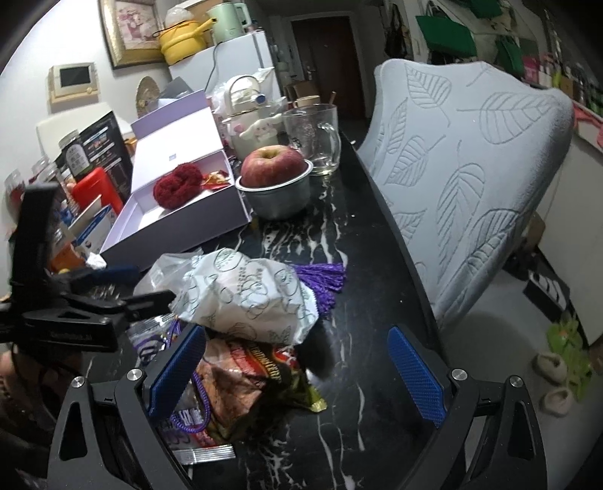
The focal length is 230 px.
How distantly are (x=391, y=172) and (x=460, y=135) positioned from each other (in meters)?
0.19

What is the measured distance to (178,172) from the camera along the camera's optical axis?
37.7 centimetres

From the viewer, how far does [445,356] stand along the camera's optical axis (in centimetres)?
13.6

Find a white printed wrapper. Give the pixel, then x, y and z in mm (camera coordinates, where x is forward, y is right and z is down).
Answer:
(249,302), at (128, -27, 25)

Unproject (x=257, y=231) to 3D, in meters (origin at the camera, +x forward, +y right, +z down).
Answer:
(0.284, -0.048, -0.032)

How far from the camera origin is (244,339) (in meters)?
0.14

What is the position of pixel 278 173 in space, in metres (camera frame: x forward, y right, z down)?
(0.237, -0.020, -0.089)

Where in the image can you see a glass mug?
(313, 136)

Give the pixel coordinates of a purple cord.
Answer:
(207, 406)

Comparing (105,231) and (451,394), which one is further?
(105,231)

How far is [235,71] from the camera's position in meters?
0.80

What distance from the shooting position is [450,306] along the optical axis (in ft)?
0.88

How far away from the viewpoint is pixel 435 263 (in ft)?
0.98

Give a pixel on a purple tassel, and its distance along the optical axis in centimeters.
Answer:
(324,279), 20.7 centimeters

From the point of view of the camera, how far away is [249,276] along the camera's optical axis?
144 millimetres

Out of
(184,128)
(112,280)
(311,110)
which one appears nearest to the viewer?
(112,280)

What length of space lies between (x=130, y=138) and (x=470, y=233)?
93.9 cm

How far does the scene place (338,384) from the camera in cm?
14.0

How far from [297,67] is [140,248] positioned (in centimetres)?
379.3

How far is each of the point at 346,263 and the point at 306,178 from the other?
0.359ft

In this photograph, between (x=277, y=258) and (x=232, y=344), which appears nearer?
(x=232, y=344)

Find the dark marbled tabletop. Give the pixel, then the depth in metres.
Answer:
(369, 287), 0.193 metres
